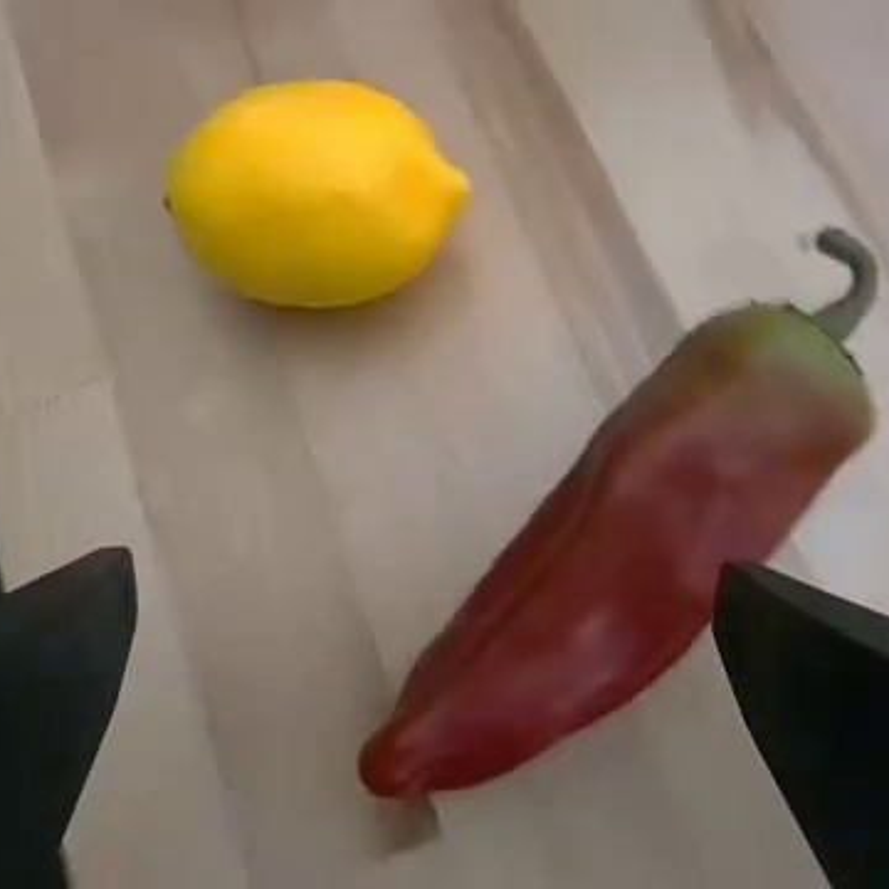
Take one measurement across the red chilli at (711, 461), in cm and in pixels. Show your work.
True size: about 15.0 cm
Endpoints: (414, 796), (875, 277)
Size in pixels = sqrt((875 - 414)^2 + (796 - 277)^2) = 694 px
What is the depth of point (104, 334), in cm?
22.2
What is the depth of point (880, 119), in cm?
18.5
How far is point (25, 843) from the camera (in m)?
0.08
